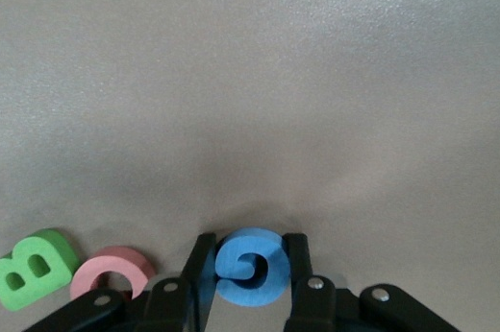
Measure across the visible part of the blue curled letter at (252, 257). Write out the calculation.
Physical span ≈ 3.1 cm
Endpoints: (252, 227), (252, 306)
Span in the image = 306 - 227 = 79 px
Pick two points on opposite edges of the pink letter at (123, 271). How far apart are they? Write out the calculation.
Physical span ≈ 3.2 cm
Endpoints: (75, 273), (156, 270)
Span in the image = √((156 - 75)² + (273 - 270)²) = 81 px
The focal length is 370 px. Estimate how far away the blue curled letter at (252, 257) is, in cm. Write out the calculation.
Depth = focal length · physical span / span in the image = 370 · 3.1 / 79 = 14.5 cm
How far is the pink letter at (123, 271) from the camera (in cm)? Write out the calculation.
Depth = focal length · physical span / span in the image = 370 · 3.2 / 81 = 14.6 cm
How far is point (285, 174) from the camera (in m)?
0.155
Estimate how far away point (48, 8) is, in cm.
14.6
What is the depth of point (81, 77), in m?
0.149
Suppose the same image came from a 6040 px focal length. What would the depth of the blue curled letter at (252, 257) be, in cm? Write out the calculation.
Depth = focal length · physical span / span in the image = 6040 · 3.1 / 79 = 237.0 cm
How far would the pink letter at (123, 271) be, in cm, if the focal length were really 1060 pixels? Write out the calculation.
Depth = focal length · physical span / span in the image = 1060 · 3.2 / 81 = 41.9 cm
